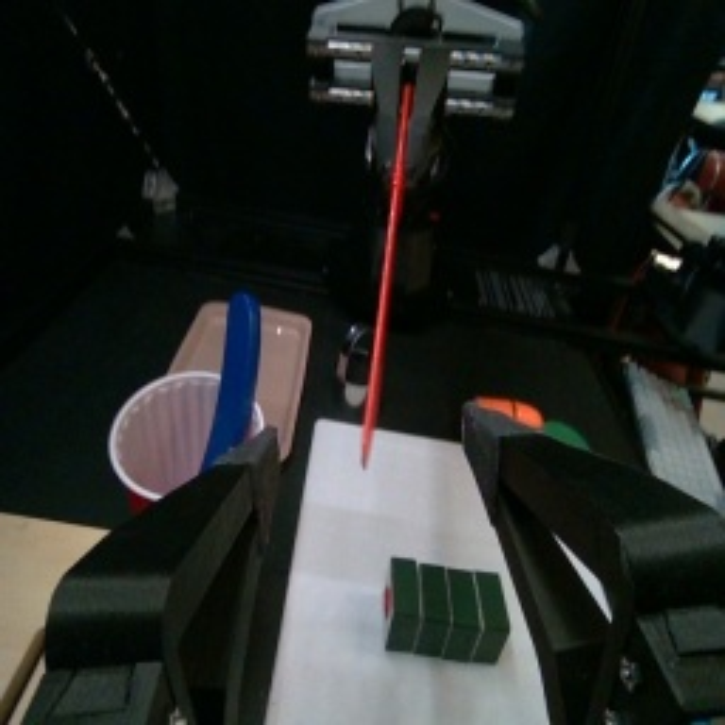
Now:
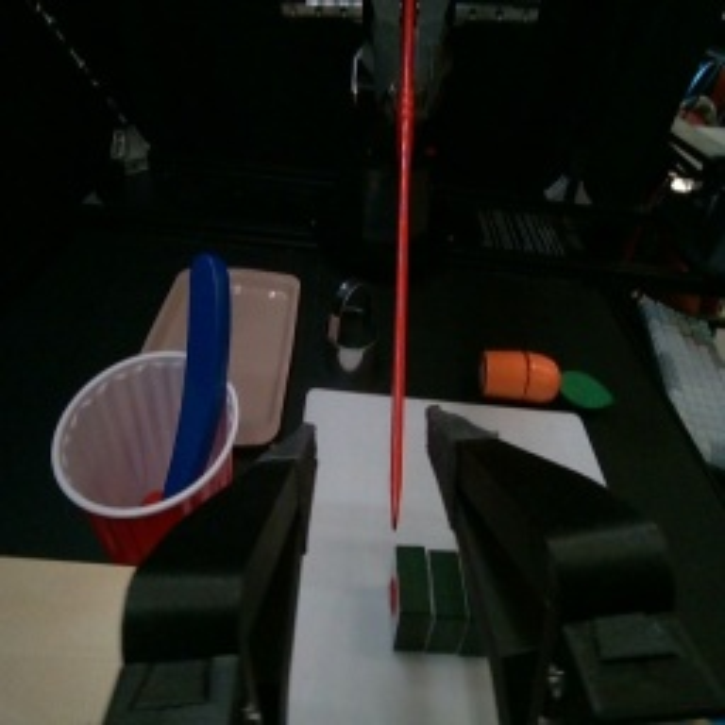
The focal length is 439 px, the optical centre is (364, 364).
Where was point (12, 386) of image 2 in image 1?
[52, 394]
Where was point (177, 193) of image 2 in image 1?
[201, 233]
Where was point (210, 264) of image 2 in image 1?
[246, 301]
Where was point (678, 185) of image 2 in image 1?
[659, 262]
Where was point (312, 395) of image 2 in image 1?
[320, 424]
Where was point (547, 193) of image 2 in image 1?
[540, 261]
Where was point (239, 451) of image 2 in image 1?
hidden
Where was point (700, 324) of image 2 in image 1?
[681, 391]
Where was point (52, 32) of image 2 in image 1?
[104, 87]
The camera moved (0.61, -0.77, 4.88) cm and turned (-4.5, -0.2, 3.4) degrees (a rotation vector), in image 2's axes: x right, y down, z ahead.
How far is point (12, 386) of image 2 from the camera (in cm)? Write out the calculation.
In image 1: (52, 394)
Lens distortion: small
Without the rotation = (52, 394) rotated by (4.5, 0.2, -3.4) degrees = (57, 378)
Parallax in x = 57 - 12 = 45 px
Pixels from centre = 57 - 364 = -307 px
Depth = (focal length * move right - pixels from centre * move ahead) / parallax = (439 * 0.61 - (-307) * 4.88) / 45 = (267.79 - (-1498.16)) / 45 = 1765.95 / 45 = 39.2 cm
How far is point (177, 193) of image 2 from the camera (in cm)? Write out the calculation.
In image 1: (201, 233)
Lens distortion: small, but non-square pixels can throw off triangulation
Depth by eye ~ 67.2 cm
